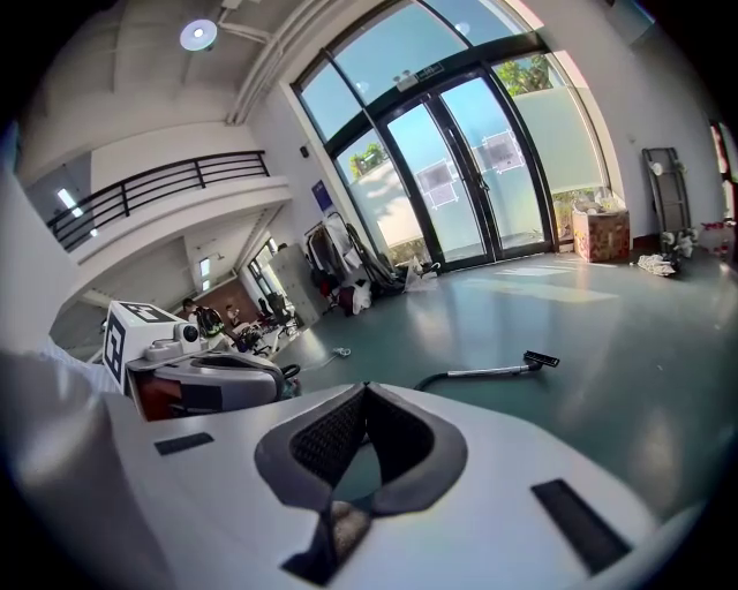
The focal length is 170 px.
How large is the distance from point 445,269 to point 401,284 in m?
0.706

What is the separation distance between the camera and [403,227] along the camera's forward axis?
256.6cm

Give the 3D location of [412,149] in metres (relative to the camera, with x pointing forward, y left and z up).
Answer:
(1.870, -0.581, 1.972)

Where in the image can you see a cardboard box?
(599, 234)

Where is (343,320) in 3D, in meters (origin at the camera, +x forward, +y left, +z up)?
(2.639, 0.380, -0.340)

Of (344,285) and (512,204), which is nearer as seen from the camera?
(512,204)

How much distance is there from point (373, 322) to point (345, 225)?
4.766 ft

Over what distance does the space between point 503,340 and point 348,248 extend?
2162 mm

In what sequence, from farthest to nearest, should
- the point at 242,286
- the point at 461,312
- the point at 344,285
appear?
the point at 242,286, the point at 344,285, the point at 461,312

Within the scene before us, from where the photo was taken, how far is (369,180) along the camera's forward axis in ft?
7.979

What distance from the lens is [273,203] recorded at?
2.750 m

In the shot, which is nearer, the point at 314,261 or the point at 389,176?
the point at 389,176

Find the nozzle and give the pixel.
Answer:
[540, 360]

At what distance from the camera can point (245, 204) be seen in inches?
89.54

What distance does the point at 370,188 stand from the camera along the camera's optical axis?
249.5 centimetres

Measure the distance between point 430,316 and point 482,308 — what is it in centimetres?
50.4

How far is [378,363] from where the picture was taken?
1.420 metres

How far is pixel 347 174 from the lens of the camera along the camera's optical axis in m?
2.552

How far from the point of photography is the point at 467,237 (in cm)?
212.7
